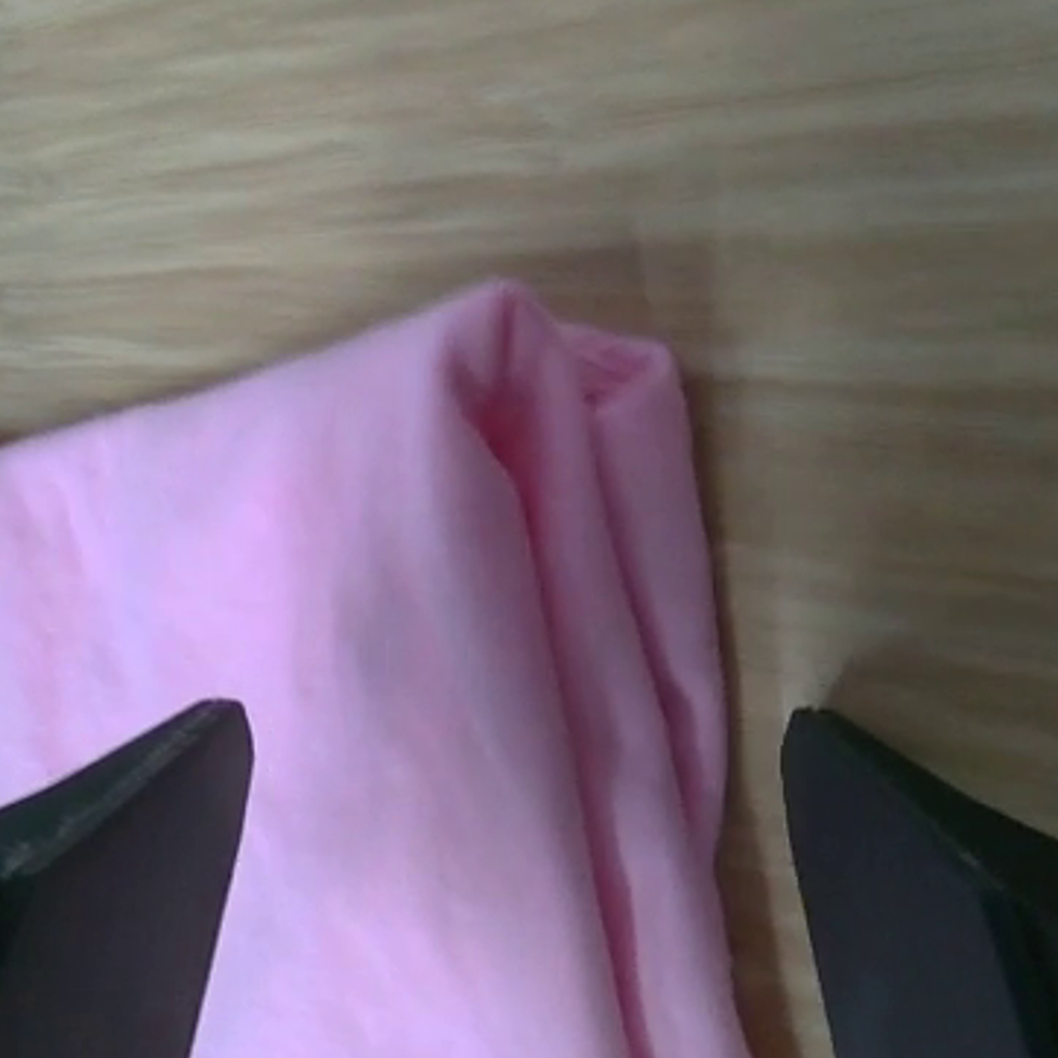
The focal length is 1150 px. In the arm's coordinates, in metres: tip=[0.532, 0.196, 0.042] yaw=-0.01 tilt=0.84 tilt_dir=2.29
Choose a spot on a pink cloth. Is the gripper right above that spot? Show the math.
Pink cloth: pixel (419, 542)
Going straight down, the gripper lands at: (509, 730)
Gap right in the image ≈ -0.011 m
Gap up in the image ≈ 0.024 m
Image right, in the arm's axes = (cos(yaw), sin(yaw)) = (cos(-0.01), sin(-0.01)) = (1.000, -0.010)
Image up, in the arm's axes = (-sin(yaw), cos(yaw)) = (0.010, 1.000)
Move = gap right * image right + gap up * image up = -0.011 * (1.000, -0.010) + 0.024 * (0.010, 1.000) = (-0.011, 0.024) m
New position = tip + move = (0.532, 0.196) + (-0.011, 0.024) = (0.521, 0.220) m
Distance to move = sqrt((-0.011)^2 + 0.024^2) = 0.026 m
Lined up (within 0.02 m)? 0.026 >= 0.02, so no
